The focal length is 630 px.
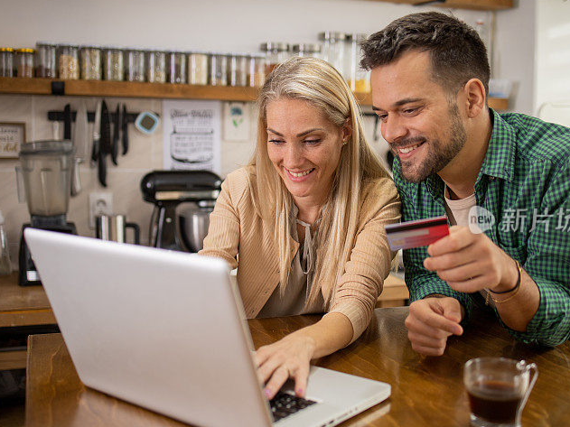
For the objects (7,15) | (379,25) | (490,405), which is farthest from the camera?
(379,25)

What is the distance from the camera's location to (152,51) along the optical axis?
261 cm

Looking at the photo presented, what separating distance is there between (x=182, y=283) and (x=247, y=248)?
0.93m

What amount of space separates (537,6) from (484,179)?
1.83 m

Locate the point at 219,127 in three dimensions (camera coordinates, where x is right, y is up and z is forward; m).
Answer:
(-0.29, 0.39, 2.88)

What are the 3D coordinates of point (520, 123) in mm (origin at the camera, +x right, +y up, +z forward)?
(566, 217, 1496)

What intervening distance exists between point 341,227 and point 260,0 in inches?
65.9

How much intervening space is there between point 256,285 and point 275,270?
0.21 feet

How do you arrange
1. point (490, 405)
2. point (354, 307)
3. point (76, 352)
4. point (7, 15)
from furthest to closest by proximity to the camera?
point (7, 15)
point (354, 307)
point (76, 352)
point (490, 405)

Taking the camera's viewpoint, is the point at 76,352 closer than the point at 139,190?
Yes

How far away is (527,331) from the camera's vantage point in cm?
114

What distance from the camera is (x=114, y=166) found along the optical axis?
276 cm

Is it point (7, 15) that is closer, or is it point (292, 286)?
point (292, 286)

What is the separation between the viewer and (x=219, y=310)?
2.25 feet

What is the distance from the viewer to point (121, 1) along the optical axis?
2.69 metres

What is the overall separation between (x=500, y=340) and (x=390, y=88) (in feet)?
1.92

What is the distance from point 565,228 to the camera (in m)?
1.25

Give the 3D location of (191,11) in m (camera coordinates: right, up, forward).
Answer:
(-0.41, 0.88, 2.78)

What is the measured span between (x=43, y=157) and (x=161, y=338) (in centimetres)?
190

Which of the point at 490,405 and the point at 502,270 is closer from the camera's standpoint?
the point at 490,405

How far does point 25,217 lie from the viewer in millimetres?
2669

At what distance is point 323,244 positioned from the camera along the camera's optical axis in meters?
1.61

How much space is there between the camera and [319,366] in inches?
41.1
